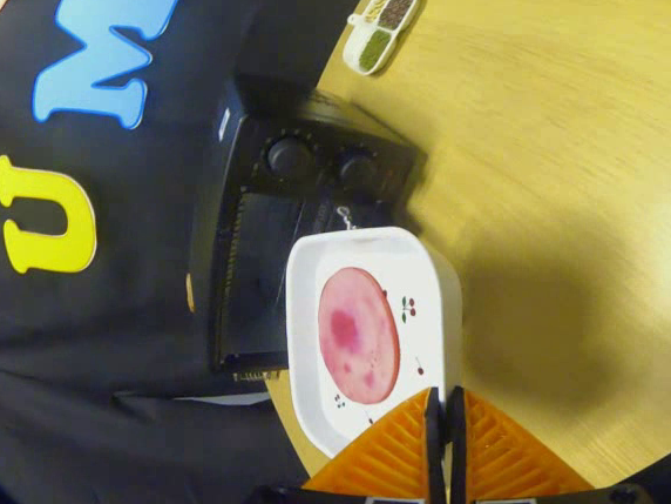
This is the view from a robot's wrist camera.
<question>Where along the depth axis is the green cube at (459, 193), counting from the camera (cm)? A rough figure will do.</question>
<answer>green cube not found</answer>
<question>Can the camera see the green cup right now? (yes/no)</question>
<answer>no</answer>
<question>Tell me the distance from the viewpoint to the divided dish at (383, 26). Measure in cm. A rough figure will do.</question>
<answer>41</answer>
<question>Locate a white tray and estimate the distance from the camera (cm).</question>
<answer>(312, 362), 26 cm</answer>
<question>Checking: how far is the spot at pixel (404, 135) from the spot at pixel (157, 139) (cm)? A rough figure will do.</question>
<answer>49</answer>
